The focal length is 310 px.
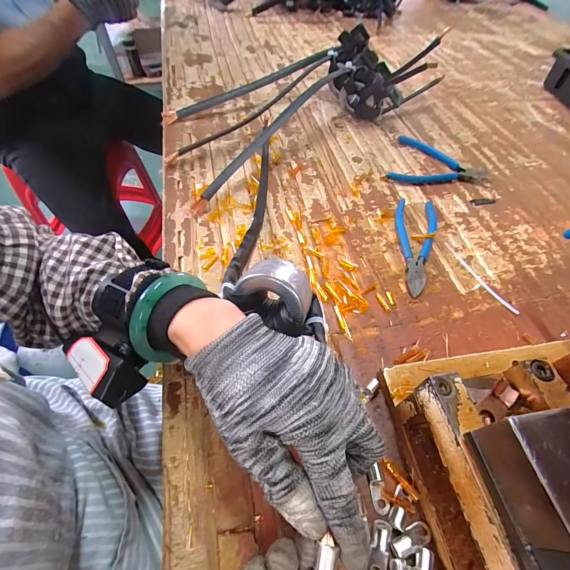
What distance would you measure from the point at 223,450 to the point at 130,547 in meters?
0.137

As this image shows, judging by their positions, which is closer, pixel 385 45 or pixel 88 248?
pixel 88 248

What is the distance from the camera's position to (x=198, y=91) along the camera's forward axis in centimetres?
56.0

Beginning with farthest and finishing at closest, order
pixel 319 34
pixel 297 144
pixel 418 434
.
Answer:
1. pixel 319 34
2. pixel 297 144
3. pixel 418 434

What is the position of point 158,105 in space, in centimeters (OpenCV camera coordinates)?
(-35.9, -50.6, 87.3)

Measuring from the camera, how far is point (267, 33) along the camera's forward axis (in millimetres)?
671

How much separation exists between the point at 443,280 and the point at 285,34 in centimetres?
71.3

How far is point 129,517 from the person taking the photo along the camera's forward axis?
0.279m

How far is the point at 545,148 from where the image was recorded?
1.642 ft

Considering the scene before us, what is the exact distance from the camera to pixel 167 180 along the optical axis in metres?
0.424

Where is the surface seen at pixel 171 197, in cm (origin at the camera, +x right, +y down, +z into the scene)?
(-14.9, -11.5, 40.5)

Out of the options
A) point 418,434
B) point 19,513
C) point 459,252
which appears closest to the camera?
point 19,513

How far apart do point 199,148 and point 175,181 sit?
7.7 cm

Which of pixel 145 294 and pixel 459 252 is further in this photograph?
pixel 459 252

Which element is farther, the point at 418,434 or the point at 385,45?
the point at 385,45

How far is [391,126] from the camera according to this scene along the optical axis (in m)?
0.525

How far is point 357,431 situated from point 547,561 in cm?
9.0

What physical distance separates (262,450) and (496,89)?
786 mm

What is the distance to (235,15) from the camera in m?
0.706

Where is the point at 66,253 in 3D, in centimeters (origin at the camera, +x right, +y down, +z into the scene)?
(-17.2, -2.5, 24.3)

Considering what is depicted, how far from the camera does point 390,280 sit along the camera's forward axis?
0.344 m

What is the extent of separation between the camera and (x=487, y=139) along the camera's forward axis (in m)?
0.512

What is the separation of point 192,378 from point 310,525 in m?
0.158
